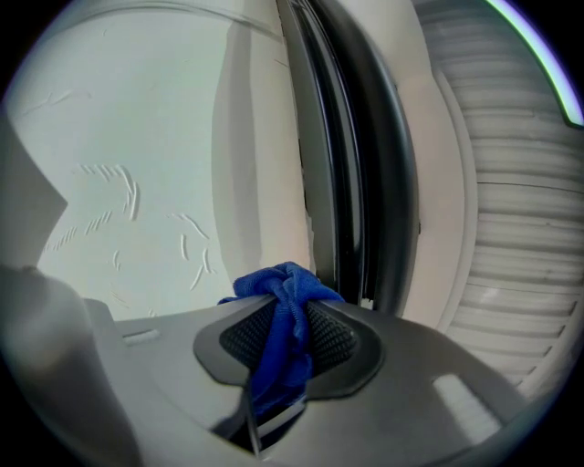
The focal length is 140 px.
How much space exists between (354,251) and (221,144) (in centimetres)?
13.7

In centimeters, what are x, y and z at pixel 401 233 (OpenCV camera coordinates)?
(8.5, 0.3, 9.0)

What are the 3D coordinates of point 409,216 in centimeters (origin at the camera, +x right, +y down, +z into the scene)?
(9.1, -1.0, 8.8)

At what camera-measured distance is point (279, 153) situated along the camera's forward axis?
13.7 cm

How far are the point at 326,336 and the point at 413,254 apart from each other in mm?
114

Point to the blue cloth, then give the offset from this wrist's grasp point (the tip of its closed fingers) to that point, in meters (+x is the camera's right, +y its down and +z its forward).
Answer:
(278, 333), offset (-0.003, 0.026, -0.017)

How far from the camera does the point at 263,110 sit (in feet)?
0.390

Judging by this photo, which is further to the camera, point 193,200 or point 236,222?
point 236,222

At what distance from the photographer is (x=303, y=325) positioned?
9.1 centimetres

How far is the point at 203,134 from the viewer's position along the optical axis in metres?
0.089

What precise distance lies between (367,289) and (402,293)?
39 mm

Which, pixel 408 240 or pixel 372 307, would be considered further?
pixel 372 307

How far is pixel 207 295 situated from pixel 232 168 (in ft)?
0.369

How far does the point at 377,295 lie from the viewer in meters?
0.102

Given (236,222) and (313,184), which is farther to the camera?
(313,184)

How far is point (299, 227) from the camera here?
6.36 inches

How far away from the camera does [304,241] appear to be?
0.167 m

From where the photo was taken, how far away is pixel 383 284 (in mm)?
98
